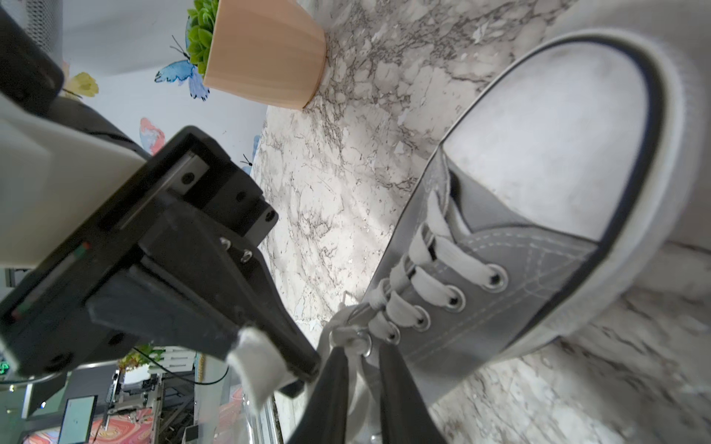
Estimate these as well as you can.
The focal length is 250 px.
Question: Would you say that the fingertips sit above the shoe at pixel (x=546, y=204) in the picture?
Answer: No.

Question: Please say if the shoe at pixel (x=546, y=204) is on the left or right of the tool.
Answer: Confirmed: right.

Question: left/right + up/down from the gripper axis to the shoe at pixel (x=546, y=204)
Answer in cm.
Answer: Move the gripper 5.8 centimetres right and 5.8 centimetres up.

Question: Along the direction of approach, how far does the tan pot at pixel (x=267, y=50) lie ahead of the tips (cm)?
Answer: The tan pot at pixel (x=267, y=50): 26.2 centimetres.

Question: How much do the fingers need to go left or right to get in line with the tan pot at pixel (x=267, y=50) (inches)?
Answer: I'd say 4.0 inches left.

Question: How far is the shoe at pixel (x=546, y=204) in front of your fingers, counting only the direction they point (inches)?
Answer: Approximately 0.3 inches.

